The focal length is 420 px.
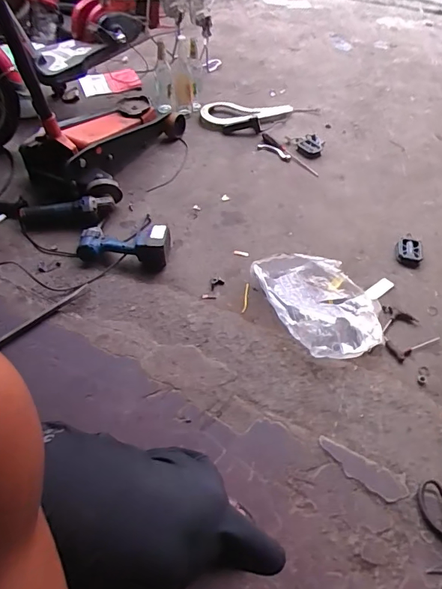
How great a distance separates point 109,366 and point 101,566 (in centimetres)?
60.5

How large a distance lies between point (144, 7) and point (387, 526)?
184.6 centimetres

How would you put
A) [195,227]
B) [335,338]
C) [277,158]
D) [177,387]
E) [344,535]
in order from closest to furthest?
[344,535]
[177,387]
[335,338]
[195,227]
[277,158]

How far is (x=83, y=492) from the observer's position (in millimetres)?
351

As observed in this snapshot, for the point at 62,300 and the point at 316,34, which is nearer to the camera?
the point at 62,300

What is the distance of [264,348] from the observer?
958mm

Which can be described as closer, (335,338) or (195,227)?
(335,338)

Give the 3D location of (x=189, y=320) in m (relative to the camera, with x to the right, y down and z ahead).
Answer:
(-0.075, 0.061, 1.002)

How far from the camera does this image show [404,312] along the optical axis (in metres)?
1.070

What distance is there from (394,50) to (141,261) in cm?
191.4

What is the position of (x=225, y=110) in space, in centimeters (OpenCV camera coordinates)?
(2.0, -74.8, 172.2)

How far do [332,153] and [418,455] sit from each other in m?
1.117

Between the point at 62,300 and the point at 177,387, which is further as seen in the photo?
the point at 62,300

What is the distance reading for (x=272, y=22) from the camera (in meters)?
2.427

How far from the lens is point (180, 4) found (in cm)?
181.4

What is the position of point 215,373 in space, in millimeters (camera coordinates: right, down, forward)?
(-12, 169, 902)

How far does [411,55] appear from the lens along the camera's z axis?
214.5cm

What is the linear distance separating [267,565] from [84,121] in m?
1.399

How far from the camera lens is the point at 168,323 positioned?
0.993m

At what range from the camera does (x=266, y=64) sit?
6.811ft

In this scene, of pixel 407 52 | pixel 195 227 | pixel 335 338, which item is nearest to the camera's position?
pixel 335 338

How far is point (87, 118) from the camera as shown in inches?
57.04

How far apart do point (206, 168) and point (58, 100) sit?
75.9cm
